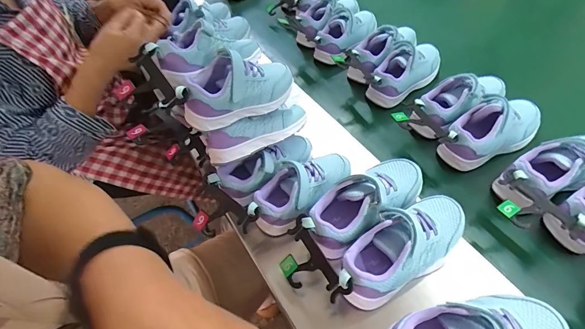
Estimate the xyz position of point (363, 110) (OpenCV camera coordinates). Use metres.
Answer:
(0.135, -0.104, 0.640)

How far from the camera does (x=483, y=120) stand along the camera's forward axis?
510mm

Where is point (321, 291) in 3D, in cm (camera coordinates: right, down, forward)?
(4.0, 18.0, 47.2)

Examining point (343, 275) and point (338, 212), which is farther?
point (338, 212)

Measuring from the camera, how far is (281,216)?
0.434 m

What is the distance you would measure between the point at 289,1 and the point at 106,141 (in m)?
0.510

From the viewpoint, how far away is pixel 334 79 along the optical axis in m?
0.707

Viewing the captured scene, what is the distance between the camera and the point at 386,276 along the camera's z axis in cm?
36.2

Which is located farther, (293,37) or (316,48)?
(293,37)

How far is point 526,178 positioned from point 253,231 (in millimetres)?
383

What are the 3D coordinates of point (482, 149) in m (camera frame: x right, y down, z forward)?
(0.279, -0.022, 0.493)

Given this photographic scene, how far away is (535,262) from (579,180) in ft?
0.409

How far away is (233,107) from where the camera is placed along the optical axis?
414mm

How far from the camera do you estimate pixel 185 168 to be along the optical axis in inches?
31.45

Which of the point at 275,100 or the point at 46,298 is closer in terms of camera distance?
the point at 46,298

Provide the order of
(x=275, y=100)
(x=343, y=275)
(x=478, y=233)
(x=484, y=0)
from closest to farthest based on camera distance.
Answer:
(x=343, y=275)
(x=275, y=100)
(x=478, y=233)
(x=484, y=0)

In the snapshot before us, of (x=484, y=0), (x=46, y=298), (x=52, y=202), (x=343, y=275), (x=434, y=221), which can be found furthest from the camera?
(x=484, y=0)

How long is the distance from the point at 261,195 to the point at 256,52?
205 millimetres

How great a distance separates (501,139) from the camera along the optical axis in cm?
49.7

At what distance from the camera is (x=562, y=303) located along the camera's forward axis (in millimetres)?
434

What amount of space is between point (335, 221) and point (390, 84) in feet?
0.942

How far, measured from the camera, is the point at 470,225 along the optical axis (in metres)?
0.499

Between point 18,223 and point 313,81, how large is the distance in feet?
1.955
